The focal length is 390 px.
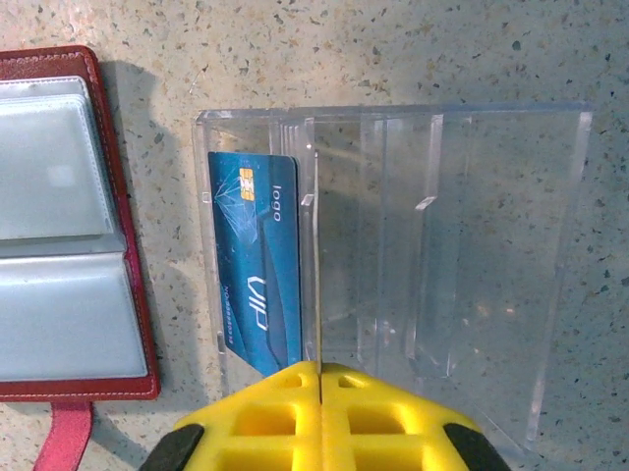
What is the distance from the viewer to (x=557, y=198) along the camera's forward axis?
0.511ft

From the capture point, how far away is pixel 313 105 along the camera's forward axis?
151 mm

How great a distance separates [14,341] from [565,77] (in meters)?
0.262

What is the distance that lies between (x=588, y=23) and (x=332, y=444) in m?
0.166

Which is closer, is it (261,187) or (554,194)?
(261,187)

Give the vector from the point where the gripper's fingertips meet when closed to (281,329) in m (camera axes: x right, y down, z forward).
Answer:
(-0.013, -0.003, 0.042)

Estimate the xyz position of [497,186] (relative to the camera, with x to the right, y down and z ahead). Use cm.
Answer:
(7.4, -2.1, 15.6)

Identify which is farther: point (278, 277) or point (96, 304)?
point (96, 304)

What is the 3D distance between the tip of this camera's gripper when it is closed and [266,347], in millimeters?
55

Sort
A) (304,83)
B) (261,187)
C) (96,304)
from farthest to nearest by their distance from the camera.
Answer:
(96,304) > (304,83) > (261,187)

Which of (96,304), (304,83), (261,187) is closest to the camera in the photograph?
(261,187)

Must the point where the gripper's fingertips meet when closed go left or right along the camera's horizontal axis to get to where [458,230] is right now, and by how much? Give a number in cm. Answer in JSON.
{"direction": "right", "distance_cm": 5.9}

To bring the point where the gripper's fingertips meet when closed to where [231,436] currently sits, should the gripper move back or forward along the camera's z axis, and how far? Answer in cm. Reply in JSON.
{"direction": "back", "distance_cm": 3.3}

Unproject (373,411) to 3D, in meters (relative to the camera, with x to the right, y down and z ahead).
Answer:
(0.011, 0.032, 0.071)

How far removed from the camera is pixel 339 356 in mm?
182

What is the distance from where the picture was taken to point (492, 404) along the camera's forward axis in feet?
0.606

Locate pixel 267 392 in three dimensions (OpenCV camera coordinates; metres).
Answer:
(-0.009, 0.029, 0.074)

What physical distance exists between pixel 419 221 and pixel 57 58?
0.510 ft

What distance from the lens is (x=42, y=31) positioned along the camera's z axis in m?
0.149

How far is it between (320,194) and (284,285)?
0.047 meters

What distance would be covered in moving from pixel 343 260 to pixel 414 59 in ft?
0.277

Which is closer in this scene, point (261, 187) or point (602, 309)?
point (261, 187)

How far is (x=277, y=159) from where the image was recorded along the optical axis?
0.390 ft

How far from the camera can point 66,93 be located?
0.479ft

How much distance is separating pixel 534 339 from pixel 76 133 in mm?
213

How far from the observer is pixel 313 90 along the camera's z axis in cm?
15.0

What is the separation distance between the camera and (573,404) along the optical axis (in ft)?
0.597
